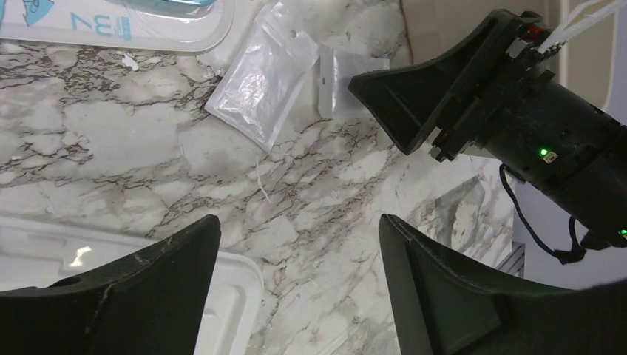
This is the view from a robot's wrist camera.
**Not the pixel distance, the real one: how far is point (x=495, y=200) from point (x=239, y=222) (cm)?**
Around 51 cm

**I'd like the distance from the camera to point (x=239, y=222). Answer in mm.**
Around 242 mm

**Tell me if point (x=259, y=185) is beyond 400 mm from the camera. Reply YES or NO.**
NO

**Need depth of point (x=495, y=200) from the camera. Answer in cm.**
Around 58 cm

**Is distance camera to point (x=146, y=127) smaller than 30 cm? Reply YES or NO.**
YES

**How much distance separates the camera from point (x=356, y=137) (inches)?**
Around 12 in

